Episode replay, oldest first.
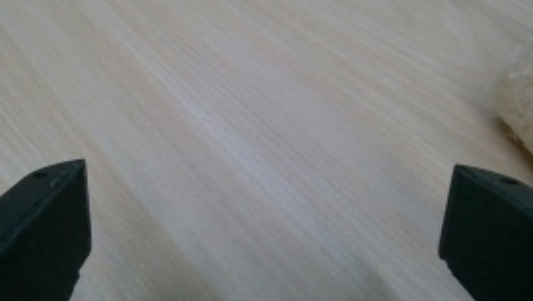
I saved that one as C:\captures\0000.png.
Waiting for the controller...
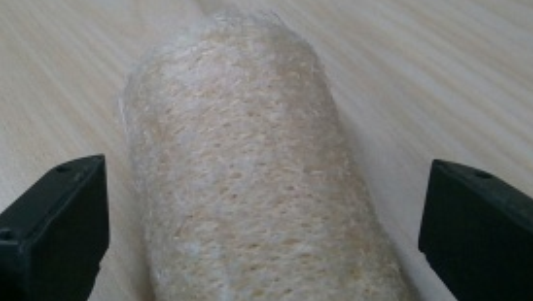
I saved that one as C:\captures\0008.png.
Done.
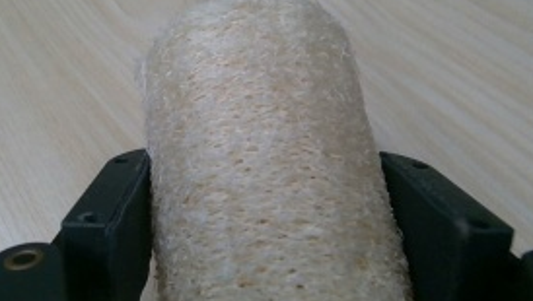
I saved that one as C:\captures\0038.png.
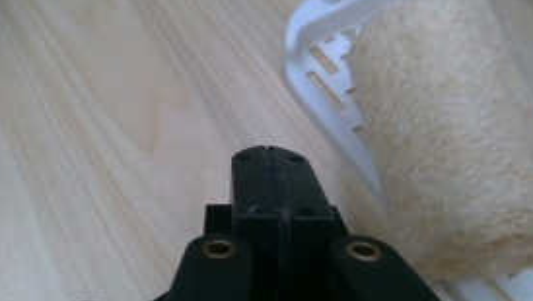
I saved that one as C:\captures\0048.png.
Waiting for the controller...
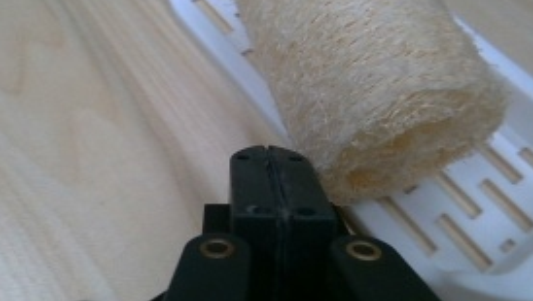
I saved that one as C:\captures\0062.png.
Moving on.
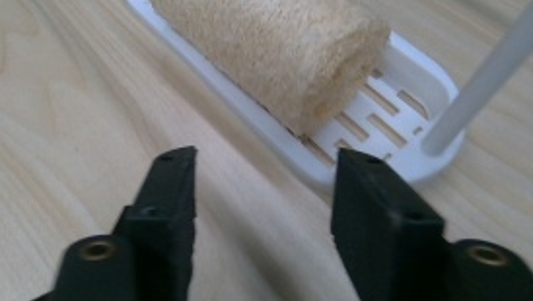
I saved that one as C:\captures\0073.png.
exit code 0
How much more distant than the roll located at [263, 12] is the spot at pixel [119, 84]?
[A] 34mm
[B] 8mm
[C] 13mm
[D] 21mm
A
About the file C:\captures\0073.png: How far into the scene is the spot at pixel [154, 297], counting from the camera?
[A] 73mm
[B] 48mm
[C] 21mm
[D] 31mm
A
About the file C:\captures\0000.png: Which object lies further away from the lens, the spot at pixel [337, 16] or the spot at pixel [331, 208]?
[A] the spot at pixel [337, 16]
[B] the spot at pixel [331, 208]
A
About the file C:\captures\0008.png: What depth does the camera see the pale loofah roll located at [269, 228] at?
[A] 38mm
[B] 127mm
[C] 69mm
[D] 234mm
C
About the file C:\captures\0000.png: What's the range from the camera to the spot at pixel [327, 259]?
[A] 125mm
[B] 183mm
A
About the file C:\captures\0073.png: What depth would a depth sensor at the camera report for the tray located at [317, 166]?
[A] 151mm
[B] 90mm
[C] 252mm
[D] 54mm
A
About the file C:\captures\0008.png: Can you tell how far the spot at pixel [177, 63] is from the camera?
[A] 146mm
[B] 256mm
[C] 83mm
C
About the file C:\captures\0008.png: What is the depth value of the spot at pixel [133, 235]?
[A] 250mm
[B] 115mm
B
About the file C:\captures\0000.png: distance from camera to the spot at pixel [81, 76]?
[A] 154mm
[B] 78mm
A
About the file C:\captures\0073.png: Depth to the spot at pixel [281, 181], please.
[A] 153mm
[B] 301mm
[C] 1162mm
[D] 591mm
A
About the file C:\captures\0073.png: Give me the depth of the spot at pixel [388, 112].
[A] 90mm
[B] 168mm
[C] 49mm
B
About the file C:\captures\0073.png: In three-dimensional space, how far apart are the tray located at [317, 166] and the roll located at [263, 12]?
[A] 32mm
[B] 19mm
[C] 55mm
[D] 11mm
C
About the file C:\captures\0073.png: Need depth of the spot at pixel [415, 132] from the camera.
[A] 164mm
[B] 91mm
A
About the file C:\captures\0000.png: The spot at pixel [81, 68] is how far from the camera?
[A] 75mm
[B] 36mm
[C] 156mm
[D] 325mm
C
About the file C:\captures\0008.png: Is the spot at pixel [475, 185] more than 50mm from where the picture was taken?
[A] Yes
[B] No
A
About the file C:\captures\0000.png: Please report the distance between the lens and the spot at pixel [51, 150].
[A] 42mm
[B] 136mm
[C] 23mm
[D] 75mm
B
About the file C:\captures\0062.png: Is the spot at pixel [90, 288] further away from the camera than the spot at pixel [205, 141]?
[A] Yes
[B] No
B
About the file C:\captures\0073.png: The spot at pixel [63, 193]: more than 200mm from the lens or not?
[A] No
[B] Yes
A
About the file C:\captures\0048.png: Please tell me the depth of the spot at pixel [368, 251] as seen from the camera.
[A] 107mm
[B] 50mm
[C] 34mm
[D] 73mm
D
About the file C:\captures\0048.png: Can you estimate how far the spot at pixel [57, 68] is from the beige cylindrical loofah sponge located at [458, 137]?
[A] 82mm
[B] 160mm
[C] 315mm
B
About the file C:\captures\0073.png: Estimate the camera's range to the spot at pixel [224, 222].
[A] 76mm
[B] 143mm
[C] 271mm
B
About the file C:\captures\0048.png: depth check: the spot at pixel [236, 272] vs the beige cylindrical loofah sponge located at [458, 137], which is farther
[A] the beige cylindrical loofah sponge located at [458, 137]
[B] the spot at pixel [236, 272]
A
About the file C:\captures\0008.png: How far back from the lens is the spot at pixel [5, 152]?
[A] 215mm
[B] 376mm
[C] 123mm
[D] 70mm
C
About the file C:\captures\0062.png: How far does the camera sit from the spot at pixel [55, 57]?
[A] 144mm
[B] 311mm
A
